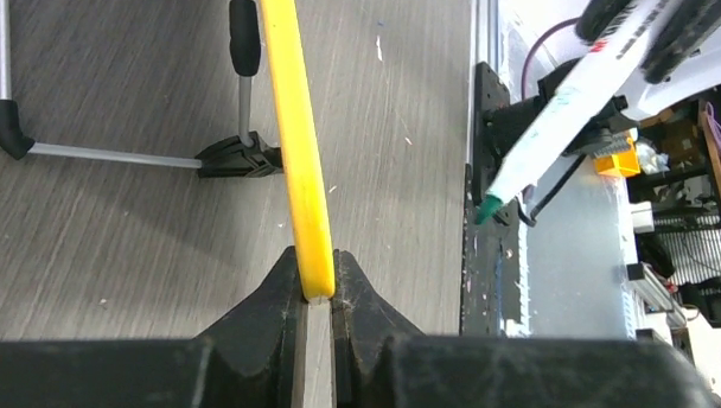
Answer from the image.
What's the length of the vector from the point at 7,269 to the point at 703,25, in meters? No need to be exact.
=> Approximately 0.25 m.
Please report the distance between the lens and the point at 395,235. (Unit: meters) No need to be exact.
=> Approximately 0.42 m.
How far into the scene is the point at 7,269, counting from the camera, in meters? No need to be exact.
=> Approximately 0.20 m.
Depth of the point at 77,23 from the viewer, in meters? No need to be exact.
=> Approximately 0.25 m.
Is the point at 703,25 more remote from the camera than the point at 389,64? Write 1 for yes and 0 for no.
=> 0
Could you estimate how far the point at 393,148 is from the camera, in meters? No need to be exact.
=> Approximately 0.45 m.
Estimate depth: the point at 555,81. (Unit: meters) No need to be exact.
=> Approximately 0.52 m.
